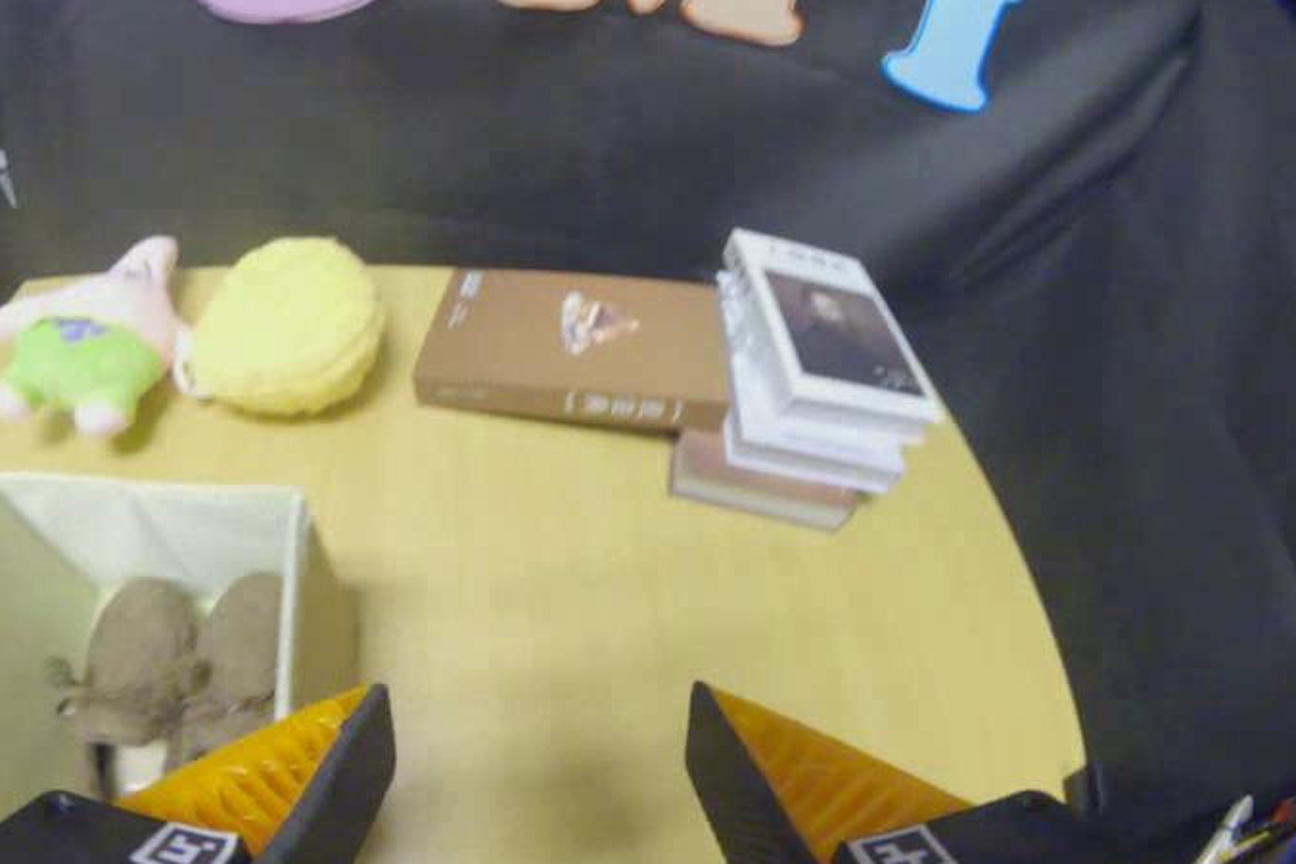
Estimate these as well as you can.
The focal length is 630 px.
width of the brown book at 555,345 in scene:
10.4 inches
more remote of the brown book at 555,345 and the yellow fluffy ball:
The brown book
